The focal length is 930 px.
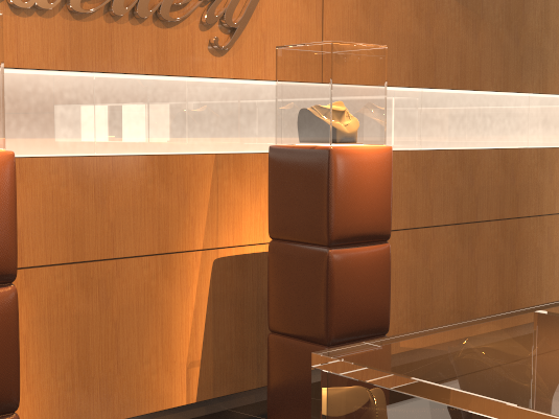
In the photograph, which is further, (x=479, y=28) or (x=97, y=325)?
(x=479, y=28)

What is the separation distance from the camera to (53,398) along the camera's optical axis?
4.41 meters

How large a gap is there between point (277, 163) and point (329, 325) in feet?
2.81

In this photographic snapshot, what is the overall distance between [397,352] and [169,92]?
11.4ft

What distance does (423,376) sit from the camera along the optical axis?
4.36 ft

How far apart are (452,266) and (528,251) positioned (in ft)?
2.99

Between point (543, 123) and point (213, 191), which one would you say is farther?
point (543, 123)

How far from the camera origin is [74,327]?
446 cm

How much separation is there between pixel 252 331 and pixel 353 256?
96 centimetres

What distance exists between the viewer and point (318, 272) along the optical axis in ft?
14.9

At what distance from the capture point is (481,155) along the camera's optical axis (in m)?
6.59

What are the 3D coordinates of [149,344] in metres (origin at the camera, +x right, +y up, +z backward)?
(-0.67, -0.70, -4.77)

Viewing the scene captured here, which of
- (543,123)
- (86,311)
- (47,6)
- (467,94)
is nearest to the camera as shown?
(47,6)

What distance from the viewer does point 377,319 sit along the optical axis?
4722mm

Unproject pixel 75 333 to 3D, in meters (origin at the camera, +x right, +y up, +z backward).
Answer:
(-0.99, -0.61, -4.47)

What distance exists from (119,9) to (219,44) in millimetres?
667

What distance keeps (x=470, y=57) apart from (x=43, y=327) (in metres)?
3.58

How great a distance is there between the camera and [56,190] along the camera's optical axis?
435cm

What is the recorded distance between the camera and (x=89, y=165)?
4460 mm

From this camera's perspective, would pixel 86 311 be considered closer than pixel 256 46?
Yes

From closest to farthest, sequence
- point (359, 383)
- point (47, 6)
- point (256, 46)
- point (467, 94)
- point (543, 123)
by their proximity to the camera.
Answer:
1. point (359, 383)
2. point (47, 6)
3. point (256, 46)
4. point (467, 94)
5. point (543, 123)

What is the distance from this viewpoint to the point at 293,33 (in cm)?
530

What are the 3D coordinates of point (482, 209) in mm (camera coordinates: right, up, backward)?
(1434, 0, -6640)
